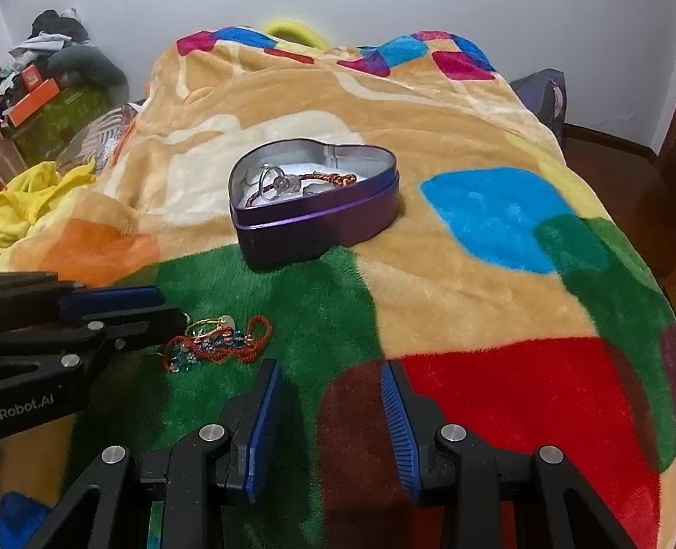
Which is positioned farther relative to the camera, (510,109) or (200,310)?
(510,109)

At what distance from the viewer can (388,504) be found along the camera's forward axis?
9.3cm

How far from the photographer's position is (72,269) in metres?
0.160

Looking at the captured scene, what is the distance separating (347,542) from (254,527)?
0.033 metres

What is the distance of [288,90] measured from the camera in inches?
12.28

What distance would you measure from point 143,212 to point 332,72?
261 mm

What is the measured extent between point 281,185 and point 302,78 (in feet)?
0.697

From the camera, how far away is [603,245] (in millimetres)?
167

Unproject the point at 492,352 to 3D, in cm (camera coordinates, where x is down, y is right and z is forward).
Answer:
(3.0, 6.2, 11.9)

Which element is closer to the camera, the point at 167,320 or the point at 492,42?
the point at 167,320

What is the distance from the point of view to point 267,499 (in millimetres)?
97

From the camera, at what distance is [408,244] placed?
0.564ft

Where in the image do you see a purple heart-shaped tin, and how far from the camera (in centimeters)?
(317, 234), 16.4 centimeters

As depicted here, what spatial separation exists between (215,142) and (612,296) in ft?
1.111

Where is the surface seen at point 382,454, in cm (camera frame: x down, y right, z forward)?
(6.3, 1.6, 10.5)

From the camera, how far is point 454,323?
0.428ft

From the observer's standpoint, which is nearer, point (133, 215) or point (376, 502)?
point (376, 502)

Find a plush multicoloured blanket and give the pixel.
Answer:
(473, 277)

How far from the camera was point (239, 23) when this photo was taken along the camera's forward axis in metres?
1.115
